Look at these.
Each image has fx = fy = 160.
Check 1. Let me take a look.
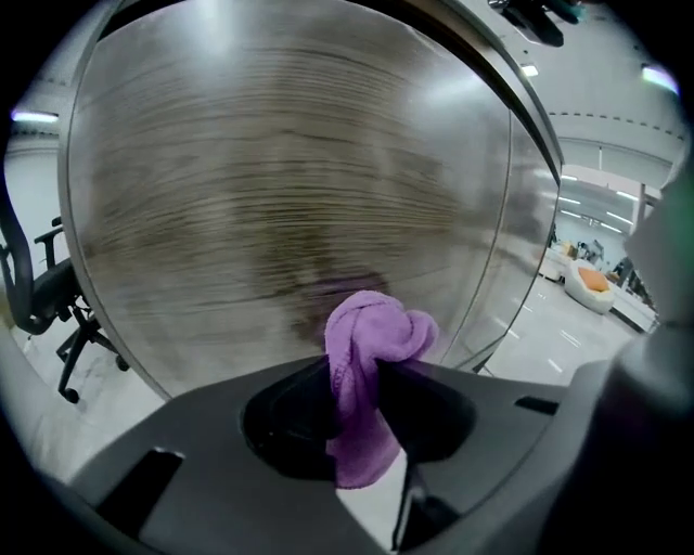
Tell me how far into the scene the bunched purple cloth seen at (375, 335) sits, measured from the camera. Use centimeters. About 8.7 cm from the camera.
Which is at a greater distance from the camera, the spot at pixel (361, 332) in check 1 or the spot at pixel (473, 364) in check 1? The spot at pixel (473, 364) in check 1 lies farther out.
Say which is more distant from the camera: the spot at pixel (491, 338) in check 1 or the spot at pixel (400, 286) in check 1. The spot at pixel (491, 338) in check 1, by depth.
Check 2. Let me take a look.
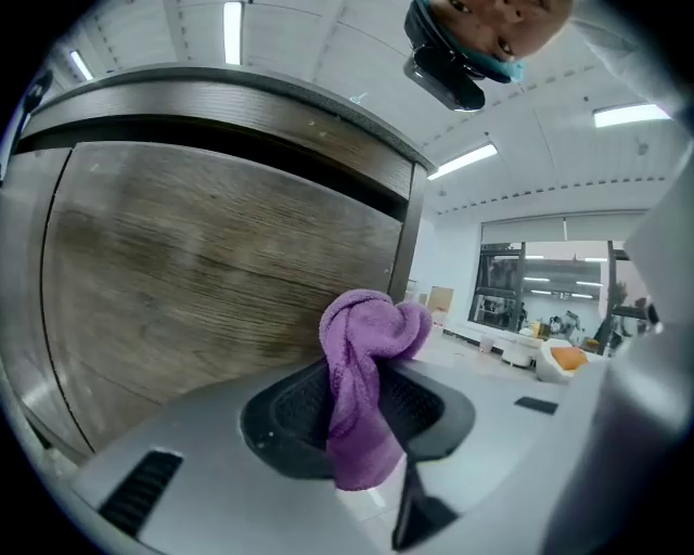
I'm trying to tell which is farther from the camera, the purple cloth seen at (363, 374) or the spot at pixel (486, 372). The spot at pixel (486, 372).
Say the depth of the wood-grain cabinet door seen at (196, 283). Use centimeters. Around 8.3 cm.
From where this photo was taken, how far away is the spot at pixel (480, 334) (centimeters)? Around 254.5 cm.
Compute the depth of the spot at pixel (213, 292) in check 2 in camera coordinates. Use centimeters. The camera is 8.8 cm from the spot at pixel (213, 292) in check 2.
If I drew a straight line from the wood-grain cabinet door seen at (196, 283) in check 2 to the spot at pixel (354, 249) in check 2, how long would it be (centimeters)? Just about 11.5 cm.
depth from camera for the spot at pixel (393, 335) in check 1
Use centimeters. I'd say 8.8 cm.
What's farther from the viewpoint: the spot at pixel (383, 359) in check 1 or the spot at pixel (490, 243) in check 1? Farther: the spot at pixel (490, 243) in check 1
